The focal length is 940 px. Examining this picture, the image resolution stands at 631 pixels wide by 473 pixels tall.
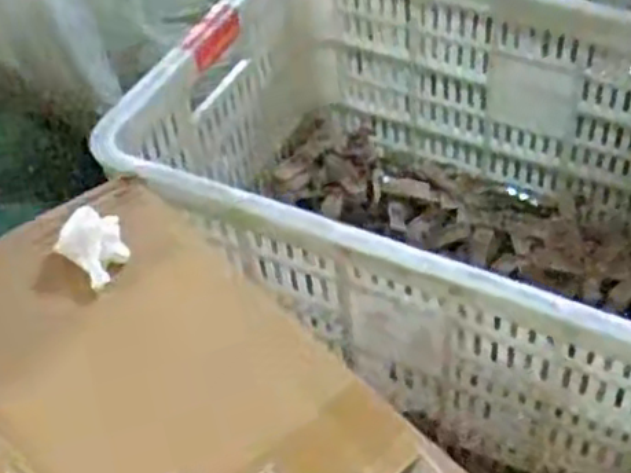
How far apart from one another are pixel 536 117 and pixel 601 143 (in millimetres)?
68

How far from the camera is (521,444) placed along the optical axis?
0.749 meters

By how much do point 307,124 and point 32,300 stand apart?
1.698ft

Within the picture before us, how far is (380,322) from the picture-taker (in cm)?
73.3

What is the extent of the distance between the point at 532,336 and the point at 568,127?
31.5cm

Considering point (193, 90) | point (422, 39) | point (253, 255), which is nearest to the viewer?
point (253, 255)

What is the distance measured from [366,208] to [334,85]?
0.502 ft

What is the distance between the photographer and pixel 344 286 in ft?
2.371

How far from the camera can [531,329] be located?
0.640 meters

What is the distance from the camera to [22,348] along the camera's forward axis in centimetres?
59.5

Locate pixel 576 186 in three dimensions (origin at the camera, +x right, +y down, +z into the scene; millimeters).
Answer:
(261, -51, 923)

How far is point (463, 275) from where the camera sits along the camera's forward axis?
2.104 ft

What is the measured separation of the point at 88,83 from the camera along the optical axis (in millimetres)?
1120

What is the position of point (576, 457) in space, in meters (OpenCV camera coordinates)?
(0.208, 0.176, 0.724)

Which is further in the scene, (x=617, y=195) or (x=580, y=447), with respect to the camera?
(x=617, y=195)

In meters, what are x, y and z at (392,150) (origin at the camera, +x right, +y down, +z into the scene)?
(0.084, -0.092, 1.022)

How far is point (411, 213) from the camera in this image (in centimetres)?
97.8

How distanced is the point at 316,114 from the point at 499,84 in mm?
238

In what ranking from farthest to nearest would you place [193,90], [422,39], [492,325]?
[422,39]
[193,90]
[492,325]

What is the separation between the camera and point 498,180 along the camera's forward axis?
974mm

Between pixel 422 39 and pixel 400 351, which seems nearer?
pixel 400 351

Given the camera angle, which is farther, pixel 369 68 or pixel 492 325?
pixel 369 68

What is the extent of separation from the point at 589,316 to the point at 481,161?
39.9 cm
